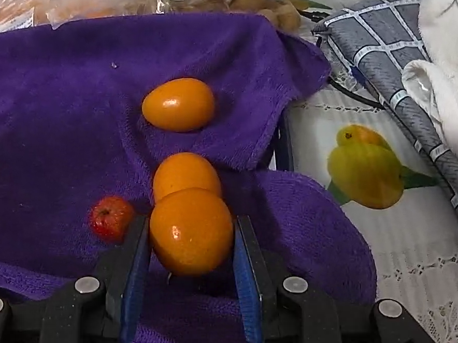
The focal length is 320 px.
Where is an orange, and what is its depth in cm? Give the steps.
Position in the image: (191, 222)
Edges: (178, 191), (205, 272)
Span in pixels = √((205 − 178)² + (272 − 191)²) = 85 px
Actual span ≈ 3.0 cm
Distance from the camera = focal length × actual span / span in pixels = 320 × 3.0 / 85 = 11.3 cm
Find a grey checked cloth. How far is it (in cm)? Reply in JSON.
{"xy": [375, 35], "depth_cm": 19.8}
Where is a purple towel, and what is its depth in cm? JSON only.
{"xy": [56, 134], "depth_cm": 20.1}
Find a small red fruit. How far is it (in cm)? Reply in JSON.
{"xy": [111, 215], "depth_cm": 13.7}
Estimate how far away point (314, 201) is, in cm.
11.5
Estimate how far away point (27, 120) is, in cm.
21.4
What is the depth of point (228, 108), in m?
0.195
